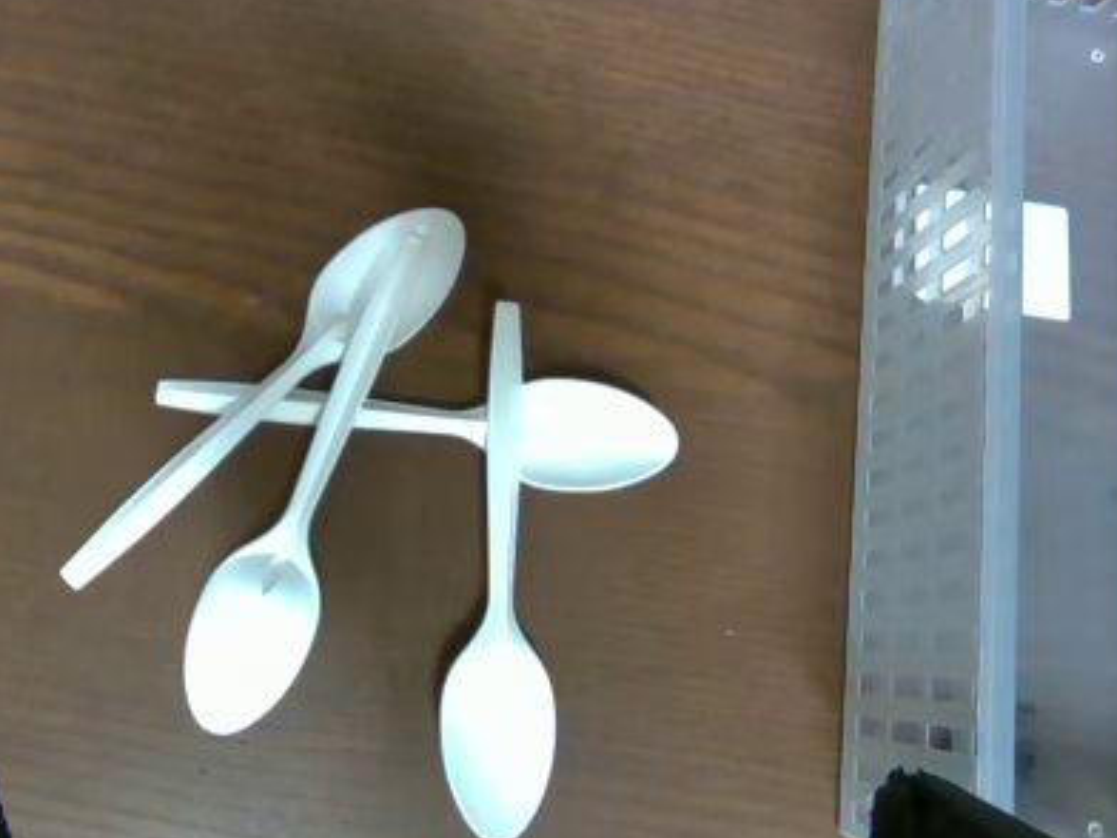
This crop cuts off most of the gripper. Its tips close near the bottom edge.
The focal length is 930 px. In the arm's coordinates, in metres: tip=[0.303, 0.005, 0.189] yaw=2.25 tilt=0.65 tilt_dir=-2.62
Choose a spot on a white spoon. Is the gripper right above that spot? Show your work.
White spoon: pixel (494, 694)
Going straight down, the gripper lands at: (347, 719)
Offset right in the picture ≈ 0.045 m
Offset up in the picture ≈ 0.008 m
Picture right, in the arm's axes = (cos(yaw), sin(yaw)) = (cos(2.25), sin(2.25)) = (-0.628, 0.778)
Picture up, in the arm's axes = (-sin(yaw), cos(yaw)) = (-0.778, -0.628)
Move = offset right × picture right + offset up × picture up = 0.045 × (-0.628, 0.778) + 0.008 × (-0.778, -0.628) = (-0.034, 0.030) m
Target = tip + move = (0.303, 0.005) + (-0.034, 0.030) = (0.269, 0.035) m
Length of the move = √((-0.034)² + 0.030²) = 0.045 m
Lined up (within 0.02 m)? 0.045 ≥ 0.02, so no
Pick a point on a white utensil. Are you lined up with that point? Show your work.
White utensil: pixel (374, 260)
Going straight down, the gripper lands at: (347, 719)
Offset right in the picture ≈ 0.005 m
Offset up in the picture ≈ 0.146 m
Picture right, in the arm's axes = (cos(yaw), sin(yaw)) = (cos(2.25), sin(2.25)) = (-0.628, 0.778)
Picture up, in the arm's axes = (-sin(yaw), cos(yaw)) = (-0.778, -0.628)
Move = offset right × picture right + offset up × picture up = 0.005 × (-0.628, 0.778) + 0.146 × (-0.778, -0.628) = (-0.117, -0.088) m
Target = tip + move = (0.303, 0.005) + (-0.117, -0.088) = (0.186, -0.083) m
Length of the move = √((-0.117)² + (-0.088)²) = 0.146 m
Lined up (within 0.02 m)? 0.146 ≥ 0.02, so no
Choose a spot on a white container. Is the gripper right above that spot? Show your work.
White container: pixel (1089, 654)
Going straight down, the gripper lands at: (347, 719)
Offset right in the picture ≈ 0.256 m
Offset up in the picture ≈ 0.022 m
Picture right, in the arm's axes = (cos(yaw), sin(yaw)) = (cos(2.25), sin(2.25)) = (-0.628, 0.778)
Picture up, in the arm's axes = (-sin(yaw), cos(yaw)) = (-0.778, -0.628)
Move = offset right × picture right + offset up × picture up = 0.256 × (-0.628, 0.778) + 0.022 × (-0.778, -0.628) = (-0.178, 0.185) m
Target = tip + move = (0.303, 0.005) + (-0.178, 0.185) = (0.125, 0.190) m
Length of the move = √((-0.178)² + 0.185²) = 0.257 m
Lined up (within 0.02 m)? 0.257 ≥ 0.02, so no
